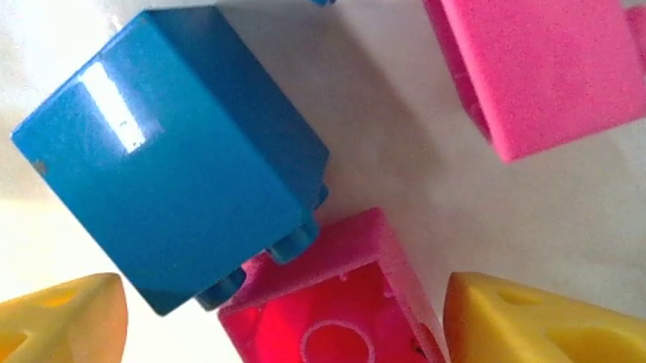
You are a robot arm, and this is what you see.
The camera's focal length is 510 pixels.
Suppose the small square brick at x=341, y=341 is moved to where the glossy blue cube brick at x=173, y=153 now sits. Which way does it go in the image, right or left?
Answer: Left
If the camera pans left, will the glossy blue cube brick at x=173, y=153 drift toward the middle of the frame?
Answer: Yes
If a laser pointer held at the lighter pink brick at x=529, y=23 put its dot on the small square brick at x=341, y=341, in which direction across the image was it shining, right or left?
Answer: Left
If you stood in front of the camera looking at it, would the lighter pink brick at x=529, y=23 be on your right?
Answer: No
With y growing downward, would a filter keeping objects whose y is smaller than the y of the lighter pink brick at x=529, y=23 keep the small square brick at x=341, y=341?
Answer: No
